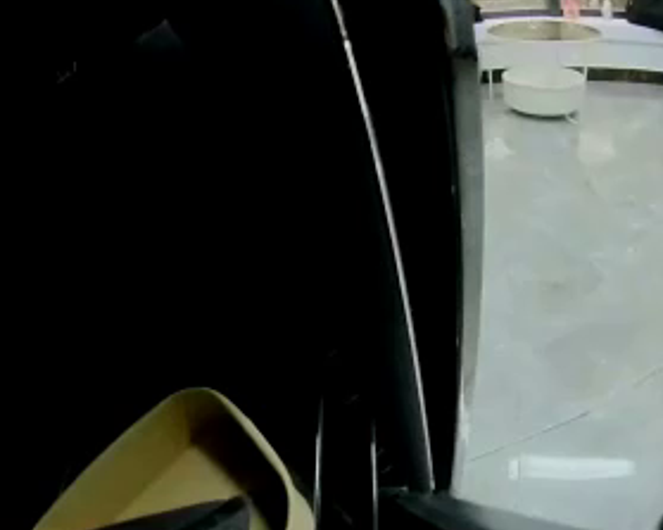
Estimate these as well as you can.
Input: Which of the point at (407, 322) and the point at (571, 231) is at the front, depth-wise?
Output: Pretty sure it's the point at (407, 322).
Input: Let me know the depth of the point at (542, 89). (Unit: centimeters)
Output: Somewhere near 169.4 cm.
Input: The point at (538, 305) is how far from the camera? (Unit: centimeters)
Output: That's 101.4 cm.
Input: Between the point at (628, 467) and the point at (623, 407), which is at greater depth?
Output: The point at (623, 407).
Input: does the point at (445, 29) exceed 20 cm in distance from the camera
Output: No.
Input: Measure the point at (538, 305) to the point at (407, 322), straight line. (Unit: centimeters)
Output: Straight line: 98.7 cm.
